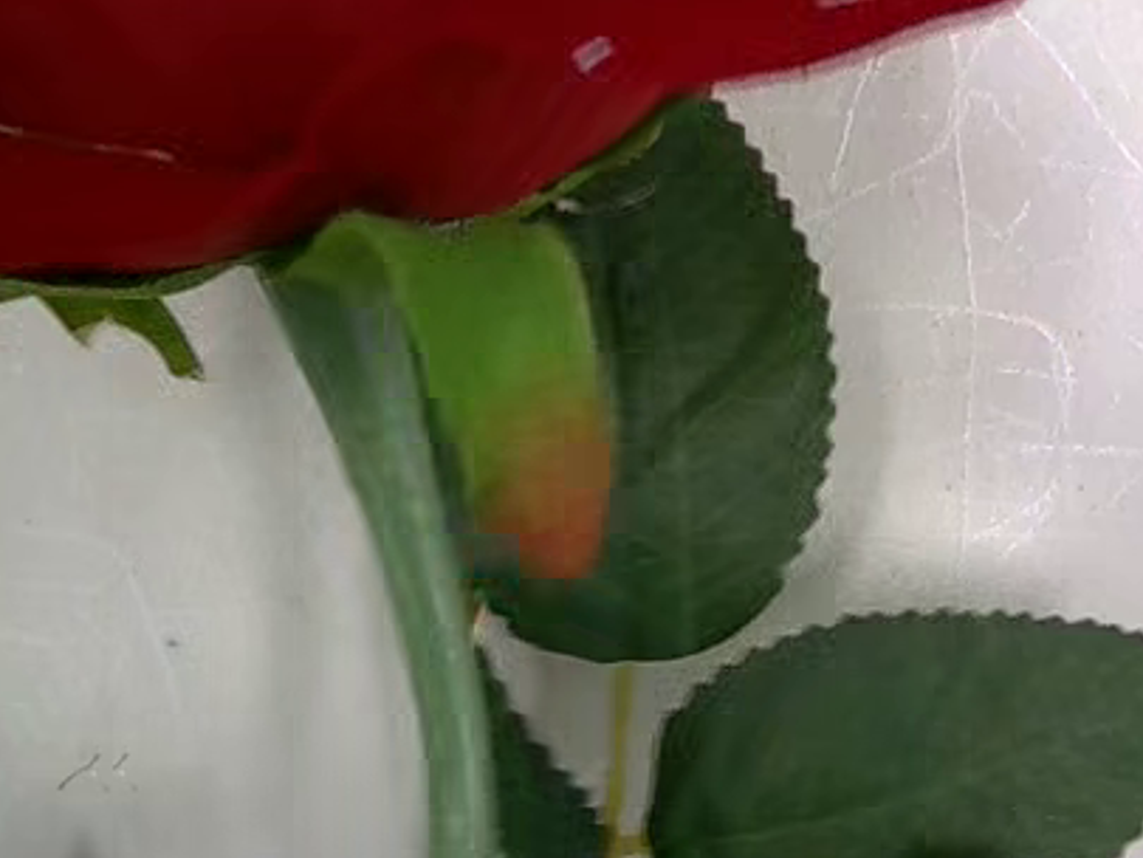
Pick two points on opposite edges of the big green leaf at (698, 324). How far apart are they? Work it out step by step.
Actual size ≈ 5.8 cm
Endpoints: (616, 662), (744, 138)
Size in pixels = sqrt((744 - 616)^2 + (662 - 138)^2) = 539 px
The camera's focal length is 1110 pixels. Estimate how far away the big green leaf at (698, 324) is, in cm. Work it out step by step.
Depth = focal length * actual size / size in pixels = 1110 * 5.8 / 539 = 11.9 cm
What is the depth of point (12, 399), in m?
0.123
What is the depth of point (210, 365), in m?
0.122
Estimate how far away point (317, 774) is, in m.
0.129
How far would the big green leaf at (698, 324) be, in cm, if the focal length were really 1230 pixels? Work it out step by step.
Depth = focal length * actual size / size in pixels = 1230 * 5.8 / 539 = 13.2 cm
